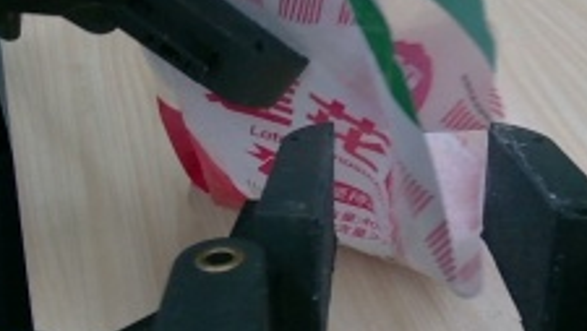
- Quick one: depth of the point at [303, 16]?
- Approximately 122 mm.
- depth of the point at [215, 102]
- Around 158 mm.
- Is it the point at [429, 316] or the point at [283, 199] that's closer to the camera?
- The point at [283, 199] is closer.
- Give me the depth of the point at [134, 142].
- Looks like 290 mm.
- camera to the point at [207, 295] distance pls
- Depth: 63 mm.
